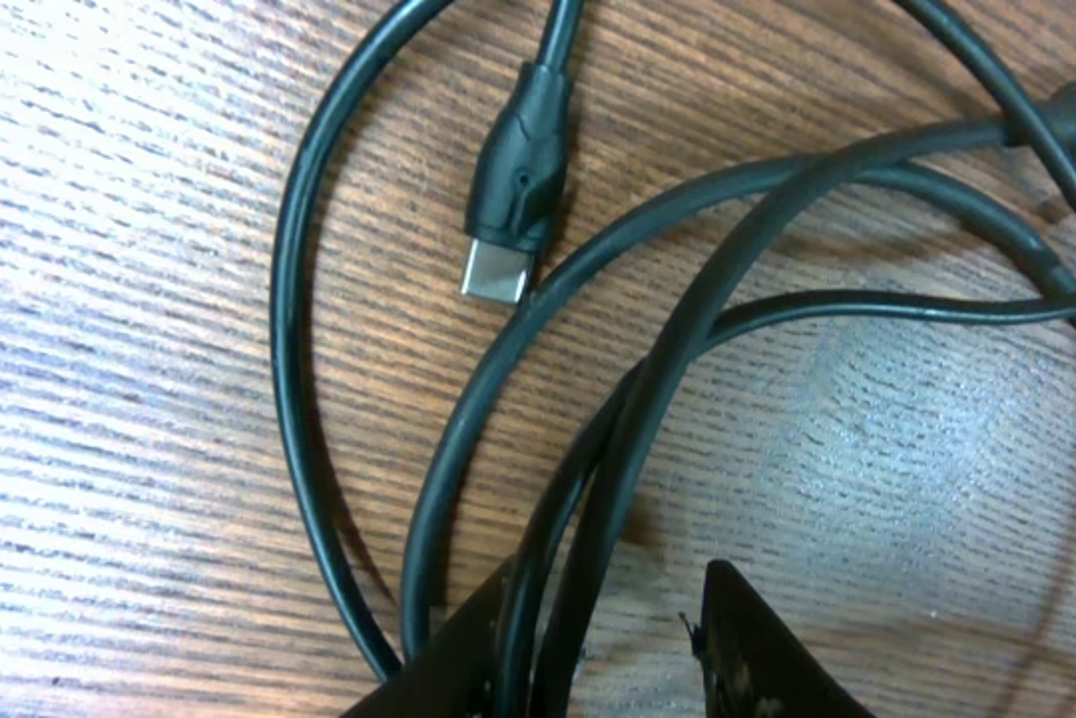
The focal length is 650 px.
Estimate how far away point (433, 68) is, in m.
0.076
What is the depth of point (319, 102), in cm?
7.4
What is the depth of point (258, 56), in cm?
7.1
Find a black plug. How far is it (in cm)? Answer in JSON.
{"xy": [521, 168], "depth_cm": 7.7}
